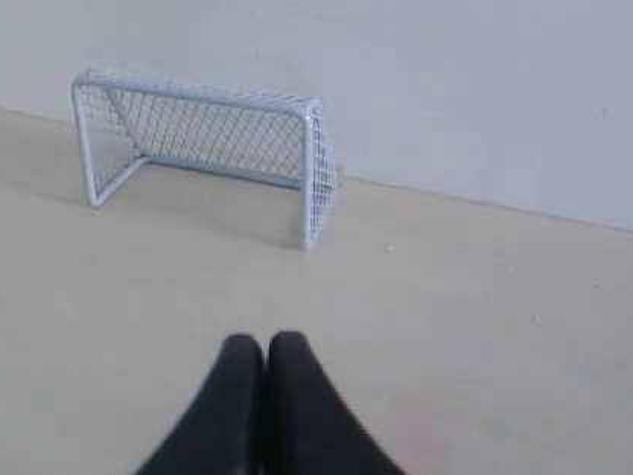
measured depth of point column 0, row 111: 812 millimetres.
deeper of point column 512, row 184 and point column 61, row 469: Point column 512, row 184.
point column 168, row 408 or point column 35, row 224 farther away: Point column 35, row 224.
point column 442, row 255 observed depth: 608 millimetres.
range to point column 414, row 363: 511 millimetres.
